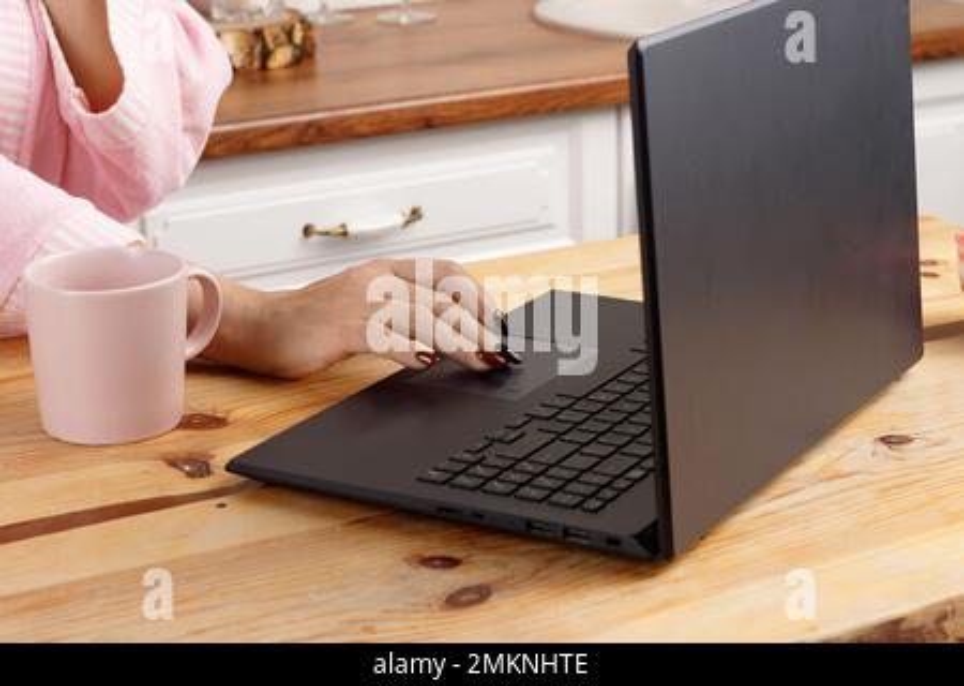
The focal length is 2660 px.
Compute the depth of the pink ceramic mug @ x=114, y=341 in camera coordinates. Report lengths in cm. About 140.7 cm from the camera.
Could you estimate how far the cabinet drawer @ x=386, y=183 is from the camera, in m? 2.344 m.
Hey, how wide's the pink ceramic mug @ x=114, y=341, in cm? 10.8 cm wide.
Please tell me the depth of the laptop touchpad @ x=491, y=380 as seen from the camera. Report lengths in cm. 147.6 cm from the camera.
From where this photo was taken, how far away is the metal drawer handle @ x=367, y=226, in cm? It's about 234.1 cm away.
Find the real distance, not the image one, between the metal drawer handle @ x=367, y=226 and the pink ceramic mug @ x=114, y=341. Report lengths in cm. Somewhere around 94.4 cm.
